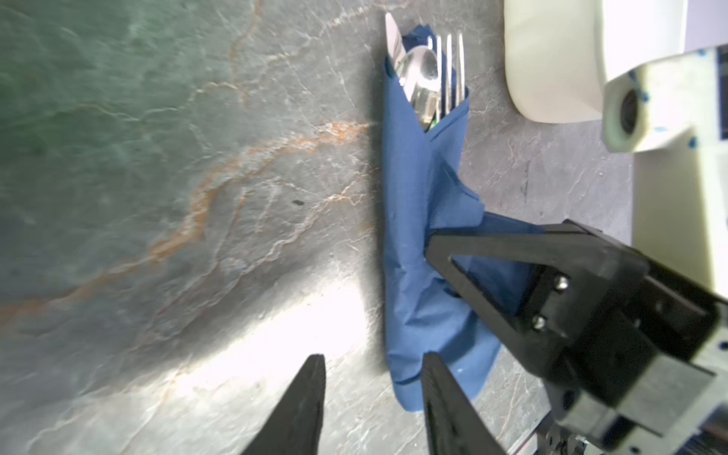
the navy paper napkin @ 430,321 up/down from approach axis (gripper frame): 0.022 m down.
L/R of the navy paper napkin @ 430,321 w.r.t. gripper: Right.
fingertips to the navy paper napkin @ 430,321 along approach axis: 0.044 m.
